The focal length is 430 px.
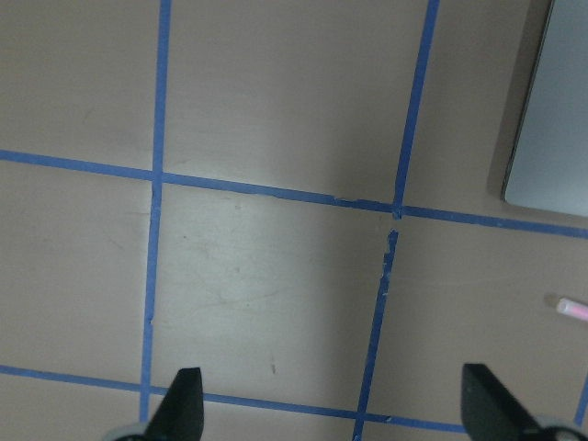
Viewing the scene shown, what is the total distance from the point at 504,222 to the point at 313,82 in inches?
9.24

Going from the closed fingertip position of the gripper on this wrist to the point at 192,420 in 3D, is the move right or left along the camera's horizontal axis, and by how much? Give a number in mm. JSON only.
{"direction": "left", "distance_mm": 45}

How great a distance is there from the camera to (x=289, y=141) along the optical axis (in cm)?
41.3

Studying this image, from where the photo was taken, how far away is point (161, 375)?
0.470 metres

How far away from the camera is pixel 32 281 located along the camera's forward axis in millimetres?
448

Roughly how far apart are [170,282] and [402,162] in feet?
0.876

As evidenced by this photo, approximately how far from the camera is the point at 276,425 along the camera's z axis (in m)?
0.481

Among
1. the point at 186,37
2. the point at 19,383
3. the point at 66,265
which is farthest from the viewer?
the point at 19,383

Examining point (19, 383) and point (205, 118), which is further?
point (19, 383)

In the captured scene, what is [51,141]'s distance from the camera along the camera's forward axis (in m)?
0.417

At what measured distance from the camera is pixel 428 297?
1.459 ft

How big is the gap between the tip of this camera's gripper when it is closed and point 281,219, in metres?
0.278

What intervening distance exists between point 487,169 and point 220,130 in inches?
10.31

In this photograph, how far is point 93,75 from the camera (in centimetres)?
40.3

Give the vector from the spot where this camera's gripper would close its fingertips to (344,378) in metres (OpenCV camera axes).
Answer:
(0.041, 0.113, 0.306)

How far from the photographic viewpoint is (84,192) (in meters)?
0.427

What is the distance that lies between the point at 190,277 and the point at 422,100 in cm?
29.0

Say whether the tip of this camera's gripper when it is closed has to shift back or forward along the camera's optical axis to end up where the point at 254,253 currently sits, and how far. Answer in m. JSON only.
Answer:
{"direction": "forward", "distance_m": 0.278}

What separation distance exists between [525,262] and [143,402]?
1.436 ft

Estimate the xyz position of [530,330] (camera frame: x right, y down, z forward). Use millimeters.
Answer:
(248, 115, 451)

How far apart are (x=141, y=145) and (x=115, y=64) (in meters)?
0.077

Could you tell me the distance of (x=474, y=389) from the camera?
0.134m

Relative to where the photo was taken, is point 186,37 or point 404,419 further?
point 404,419

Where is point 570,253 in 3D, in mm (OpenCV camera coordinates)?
(278, 31, 432)

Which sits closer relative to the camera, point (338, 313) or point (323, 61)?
point (323, 61)

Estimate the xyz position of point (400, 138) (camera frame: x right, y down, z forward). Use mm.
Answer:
(100, -81, 410)

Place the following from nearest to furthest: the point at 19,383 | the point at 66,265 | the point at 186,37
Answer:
the point at 186,37, the point at 66,265, the point at 19,383
